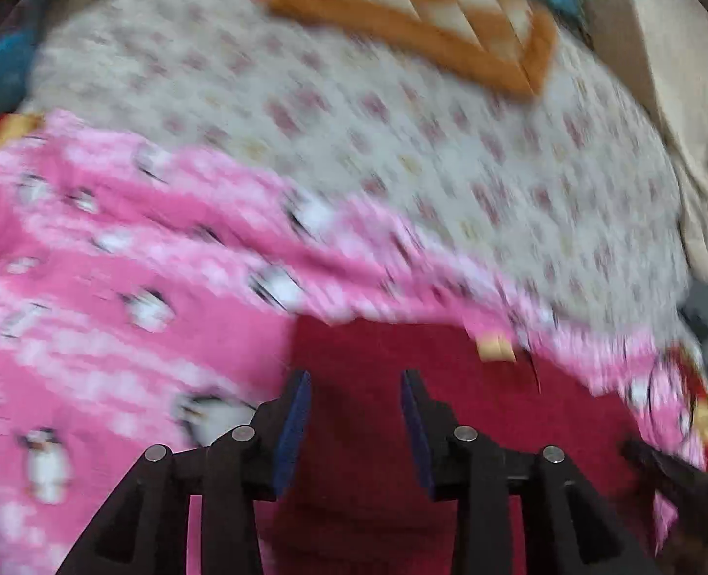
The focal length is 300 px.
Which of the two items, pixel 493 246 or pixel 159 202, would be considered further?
pixel 493 246

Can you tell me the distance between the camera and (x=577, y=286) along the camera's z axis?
13.86 inches

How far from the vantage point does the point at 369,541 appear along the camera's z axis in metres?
0.108

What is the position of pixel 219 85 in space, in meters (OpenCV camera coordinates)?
(-0.167, -0.253, 0.285)

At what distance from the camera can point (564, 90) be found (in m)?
0.293

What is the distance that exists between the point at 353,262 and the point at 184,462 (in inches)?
9.43

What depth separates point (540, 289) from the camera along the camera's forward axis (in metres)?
0.333

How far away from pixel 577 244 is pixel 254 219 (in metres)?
0.439

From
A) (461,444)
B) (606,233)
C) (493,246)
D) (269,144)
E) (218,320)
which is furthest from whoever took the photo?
(606,233)

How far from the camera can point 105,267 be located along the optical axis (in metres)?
0.198

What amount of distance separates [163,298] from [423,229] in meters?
0.255

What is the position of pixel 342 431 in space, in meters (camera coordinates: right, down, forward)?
(-0.007, 0.081, 0.156)

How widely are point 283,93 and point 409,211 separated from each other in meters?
0.205

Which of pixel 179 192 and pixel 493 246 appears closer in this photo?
pixel 179 192

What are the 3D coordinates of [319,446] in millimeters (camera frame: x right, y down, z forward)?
(-19, 85, 144)

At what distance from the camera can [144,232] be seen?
10.00 inches

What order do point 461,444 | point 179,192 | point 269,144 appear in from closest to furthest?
1. point 461,444
2. point 179,192
3. point 269,144

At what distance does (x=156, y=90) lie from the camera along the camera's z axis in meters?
0.274

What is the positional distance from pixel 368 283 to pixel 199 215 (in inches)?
7.36

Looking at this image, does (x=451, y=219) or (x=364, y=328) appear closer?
(x=364, y=328)

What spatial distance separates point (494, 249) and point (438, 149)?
136 mm

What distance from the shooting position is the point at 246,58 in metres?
0.279

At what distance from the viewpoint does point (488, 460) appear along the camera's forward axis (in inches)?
2.46
